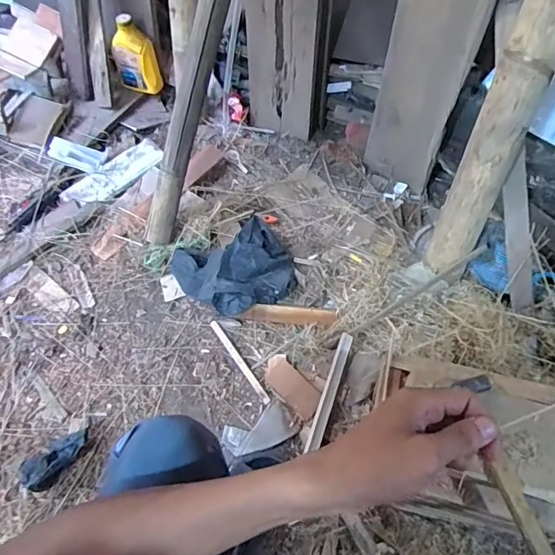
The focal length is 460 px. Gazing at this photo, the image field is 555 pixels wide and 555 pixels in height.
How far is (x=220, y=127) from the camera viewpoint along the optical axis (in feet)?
4.150

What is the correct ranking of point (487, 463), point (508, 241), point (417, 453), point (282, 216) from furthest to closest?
point (282, 216)
point (508, 241)
point (487, 463)
point (417, 453)

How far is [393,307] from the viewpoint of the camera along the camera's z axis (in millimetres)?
916

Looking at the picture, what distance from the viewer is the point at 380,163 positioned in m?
1.154

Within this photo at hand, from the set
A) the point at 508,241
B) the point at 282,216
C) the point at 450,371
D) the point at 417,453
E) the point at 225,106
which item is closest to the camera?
the point at 417,453

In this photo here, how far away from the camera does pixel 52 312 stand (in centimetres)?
98.6

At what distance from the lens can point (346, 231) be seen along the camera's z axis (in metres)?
1.063

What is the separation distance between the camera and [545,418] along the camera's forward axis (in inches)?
24.51

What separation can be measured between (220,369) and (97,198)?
55.8 centimetres

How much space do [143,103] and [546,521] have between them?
1.313m

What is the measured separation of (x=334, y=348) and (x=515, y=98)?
52.2cm

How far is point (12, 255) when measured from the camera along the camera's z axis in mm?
1045

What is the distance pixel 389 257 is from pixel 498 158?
1.024 feet

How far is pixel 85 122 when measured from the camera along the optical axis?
4.212ft

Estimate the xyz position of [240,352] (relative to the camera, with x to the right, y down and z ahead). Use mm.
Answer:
(-73, 149, 918)

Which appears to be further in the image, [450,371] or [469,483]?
[450,371]

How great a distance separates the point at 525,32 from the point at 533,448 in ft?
1.926

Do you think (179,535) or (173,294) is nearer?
(179,535)

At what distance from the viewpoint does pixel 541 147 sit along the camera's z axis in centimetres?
105.9

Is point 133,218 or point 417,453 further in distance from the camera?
point 133,218

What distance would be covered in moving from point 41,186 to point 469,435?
119.3 cm

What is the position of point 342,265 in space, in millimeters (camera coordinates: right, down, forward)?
(142, -27, 1019)

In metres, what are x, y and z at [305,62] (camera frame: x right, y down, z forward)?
(0.066, -0.516, 1.105)
